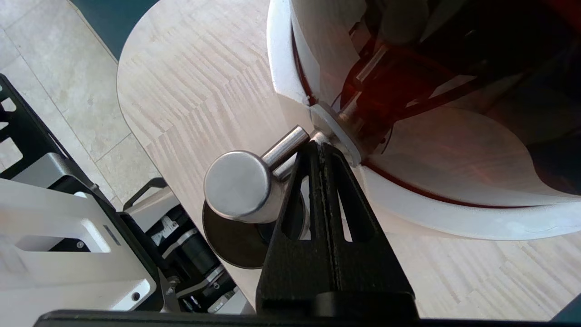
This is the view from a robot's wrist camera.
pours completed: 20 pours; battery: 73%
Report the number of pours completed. 20 pours
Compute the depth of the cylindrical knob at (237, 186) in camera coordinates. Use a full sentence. In this image, the depth of the cylindrical knob at (237, 186) is roughly 10.3 centimeters.
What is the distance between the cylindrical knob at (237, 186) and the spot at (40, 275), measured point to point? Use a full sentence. The real-world distance between the cylindrical knob at (237, 186) and the spot at (40, 275) is approximately 27.7 centimeters.
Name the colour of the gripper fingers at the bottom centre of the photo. Black
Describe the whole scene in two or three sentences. A black gripper reaches over a pale, wood-patterned table towards a shiny metal fitting on a large, see-through container of dark reddish-brown liquid. A round metal piece sits over a dark, round, cup-like object beside the gripper. Parts of robotic equipment and a tiled floor can be seen on the left.
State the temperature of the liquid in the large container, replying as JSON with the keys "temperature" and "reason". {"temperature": null, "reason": "The liquid's temperature can't be told from a photo."}
